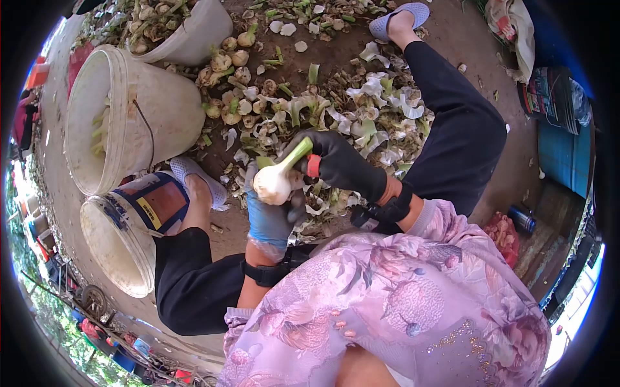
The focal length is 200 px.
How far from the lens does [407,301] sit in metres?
0.153

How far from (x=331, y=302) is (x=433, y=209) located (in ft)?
0.612

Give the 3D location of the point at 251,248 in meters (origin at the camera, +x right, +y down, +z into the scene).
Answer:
(-0.082, 0.080, 0.276)

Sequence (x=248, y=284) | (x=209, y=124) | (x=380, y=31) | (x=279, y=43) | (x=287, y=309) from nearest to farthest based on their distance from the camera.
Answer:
(x=287, y=309)
(x=248, y=284)
(x=380, y=31)
(x=279, y=43)
(x=209, y=124)

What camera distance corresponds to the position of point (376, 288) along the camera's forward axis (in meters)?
0.186

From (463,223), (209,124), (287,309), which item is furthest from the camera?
(209,124)

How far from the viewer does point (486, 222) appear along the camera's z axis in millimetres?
656

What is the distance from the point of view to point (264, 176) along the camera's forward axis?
0.811 feet

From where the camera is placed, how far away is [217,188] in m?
0.565

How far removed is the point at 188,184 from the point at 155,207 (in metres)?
0.133

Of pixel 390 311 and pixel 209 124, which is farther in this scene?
pixel 209 124

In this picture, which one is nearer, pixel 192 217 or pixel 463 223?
pixel 463 223

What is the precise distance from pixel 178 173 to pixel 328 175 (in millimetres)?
538

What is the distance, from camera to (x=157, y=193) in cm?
43.6

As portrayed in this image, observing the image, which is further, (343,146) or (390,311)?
(343,146)

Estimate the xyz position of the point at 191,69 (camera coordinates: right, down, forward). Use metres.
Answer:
(-0.364, -0.392, 0.451)

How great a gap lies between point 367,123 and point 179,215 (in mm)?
589

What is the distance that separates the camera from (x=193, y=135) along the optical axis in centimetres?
49.8

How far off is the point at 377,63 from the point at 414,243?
0.523 metres

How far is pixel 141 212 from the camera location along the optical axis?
35.5cm

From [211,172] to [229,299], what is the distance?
0.432 metres

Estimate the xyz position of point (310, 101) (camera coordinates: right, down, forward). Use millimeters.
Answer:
(7, -246, 482)

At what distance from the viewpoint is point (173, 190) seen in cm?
50.6
